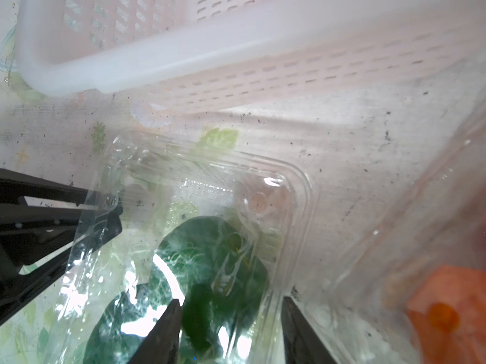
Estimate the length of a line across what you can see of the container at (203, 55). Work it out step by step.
True size ≈ 25.0 cm
Edges: (16, 56), (465, 56)
Size in the image = 465 - 16 = 449 px
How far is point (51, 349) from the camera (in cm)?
21.3
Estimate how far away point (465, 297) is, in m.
0.086
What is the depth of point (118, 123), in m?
0.221
